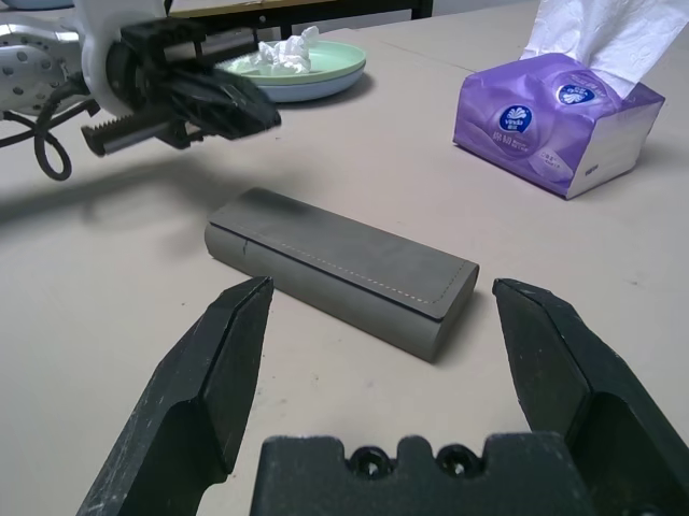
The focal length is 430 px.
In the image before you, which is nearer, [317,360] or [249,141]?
[317,360]

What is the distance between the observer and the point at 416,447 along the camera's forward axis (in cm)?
6.2

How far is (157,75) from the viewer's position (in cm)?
23.1

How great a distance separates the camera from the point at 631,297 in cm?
23.9

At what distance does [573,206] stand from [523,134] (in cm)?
6.6

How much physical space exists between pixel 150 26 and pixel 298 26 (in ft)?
3.856

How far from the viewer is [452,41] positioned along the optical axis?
71.6cm

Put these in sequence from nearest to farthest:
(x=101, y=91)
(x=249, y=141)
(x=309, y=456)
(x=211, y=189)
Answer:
1. (x=309, y=456)
2. (x=101, y=91)
3. (x=211, y=189)
4. (x=249, y=141)

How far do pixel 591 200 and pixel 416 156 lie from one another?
0.470 feet

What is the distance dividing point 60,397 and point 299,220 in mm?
149

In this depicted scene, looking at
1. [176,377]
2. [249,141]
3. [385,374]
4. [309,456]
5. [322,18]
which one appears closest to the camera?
[309,456]

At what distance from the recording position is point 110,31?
0.801 feet

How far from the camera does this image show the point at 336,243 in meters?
0.238

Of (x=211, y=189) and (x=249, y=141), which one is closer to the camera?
(x=211, y=189)

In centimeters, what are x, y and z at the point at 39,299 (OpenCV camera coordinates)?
(-17.1, 2.5, 24.0)

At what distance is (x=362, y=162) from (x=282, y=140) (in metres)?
0.088

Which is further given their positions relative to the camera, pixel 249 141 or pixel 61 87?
pixel 249 141

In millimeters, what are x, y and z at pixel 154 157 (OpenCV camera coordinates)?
(-166, -88, 381)

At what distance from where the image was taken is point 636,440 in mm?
71

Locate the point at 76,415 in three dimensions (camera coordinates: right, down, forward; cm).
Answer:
(-11.5, 7.0, 18.4)

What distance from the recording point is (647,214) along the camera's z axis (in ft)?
0.999

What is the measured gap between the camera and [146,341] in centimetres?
21.6
